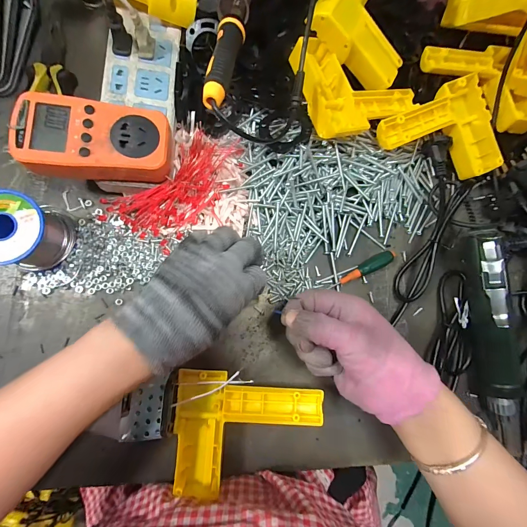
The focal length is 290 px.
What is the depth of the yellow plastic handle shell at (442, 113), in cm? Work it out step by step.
Edge pixels: (380, 146), (489, 110)
Actual size ≈ 13.7 cm
Apparent size = sqrt((489 - 380)^2 + (146 - 110)^2) = 115 px
Distance = focal length * actual size / apparent size = 290 * 13.7 / 115 = 34.5 cm
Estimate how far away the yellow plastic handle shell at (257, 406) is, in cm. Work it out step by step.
Edge pixels: (173, 425), (323, 424)
Actual size ≈ 15.3 cm
Apparent size = sqrt((323 - 173)^2 + (425 - 424)^2) = 150 px
Distance = focal length * actual size / apparent size = 290 * 15.3 / 150 = 29.6 cm
